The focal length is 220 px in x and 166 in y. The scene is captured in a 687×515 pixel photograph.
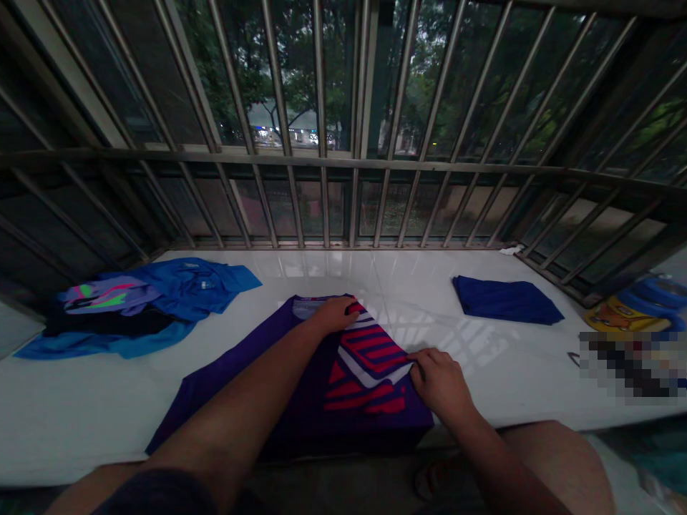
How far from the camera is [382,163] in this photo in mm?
636

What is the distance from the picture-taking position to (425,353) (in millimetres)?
475

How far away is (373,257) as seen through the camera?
0.979m

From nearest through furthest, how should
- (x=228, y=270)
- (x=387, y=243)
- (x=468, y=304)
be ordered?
(x=468, y=304)
(x=228, y=270)
(x=387, y=243)

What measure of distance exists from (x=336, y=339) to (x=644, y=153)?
100.0 centimetres

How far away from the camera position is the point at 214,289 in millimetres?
688

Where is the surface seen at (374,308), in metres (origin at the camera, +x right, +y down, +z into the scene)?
(0.175, 0.364, 1.221)

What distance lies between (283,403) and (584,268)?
95.7 cm

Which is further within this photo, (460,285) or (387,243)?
(387,243)

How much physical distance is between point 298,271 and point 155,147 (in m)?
0.707

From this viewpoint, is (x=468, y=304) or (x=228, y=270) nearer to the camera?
(x=468, y=304)

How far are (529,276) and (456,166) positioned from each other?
61.9cm

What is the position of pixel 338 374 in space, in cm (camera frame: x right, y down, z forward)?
(-0.8, 31.9, 47.7)

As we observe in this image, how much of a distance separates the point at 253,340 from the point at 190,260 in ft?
1.330

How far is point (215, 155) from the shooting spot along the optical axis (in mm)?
646

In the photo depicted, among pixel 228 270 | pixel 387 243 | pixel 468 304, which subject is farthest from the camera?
pixel 387 243

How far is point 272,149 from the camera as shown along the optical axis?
656 millimetres

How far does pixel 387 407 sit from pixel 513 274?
2.610ft

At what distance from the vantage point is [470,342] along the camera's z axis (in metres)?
1.369

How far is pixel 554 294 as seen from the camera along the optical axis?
2.328 ft

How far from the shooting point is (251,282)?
751mm

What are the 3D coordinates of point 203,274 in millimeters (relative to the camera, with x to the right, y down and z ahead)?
(-403, 63, 690)
